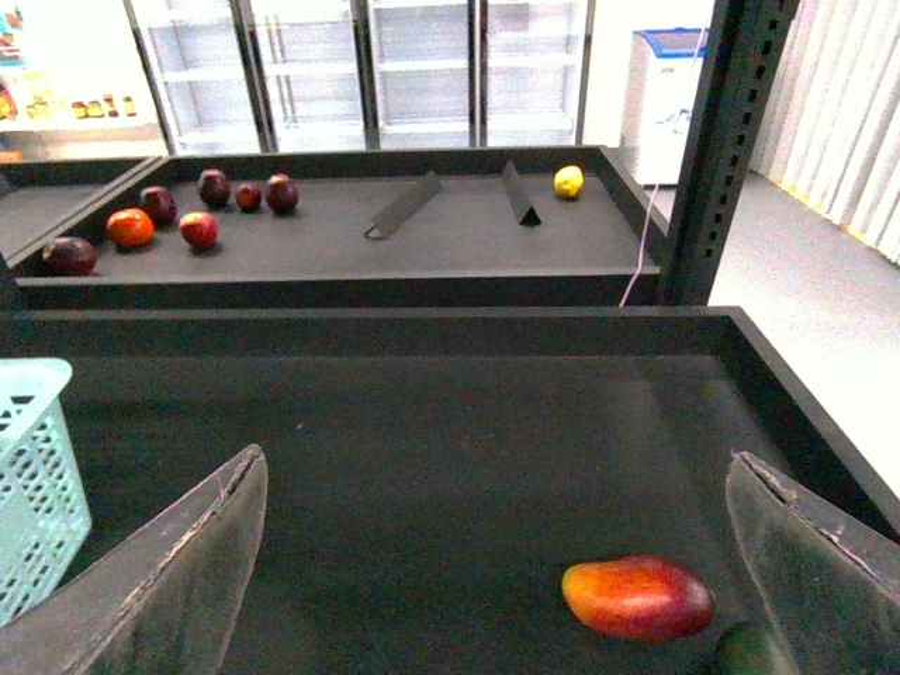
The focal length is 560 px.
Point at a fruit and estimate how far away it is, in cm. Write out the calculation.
Location: (636, 595)
Edge pixels: (564, 598), (712, 598)
Size in pixels = 712 − 564 = 148 px
Physical size ≈ 12.2 cm
Distance = focal length × physical size ÷ size in pixels = 560 × 12.2 ÷ 148 = 46.2 cm
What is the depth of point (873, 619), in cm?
6.9
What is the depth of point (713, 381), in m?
0.783
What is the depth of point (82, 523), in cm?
55.3
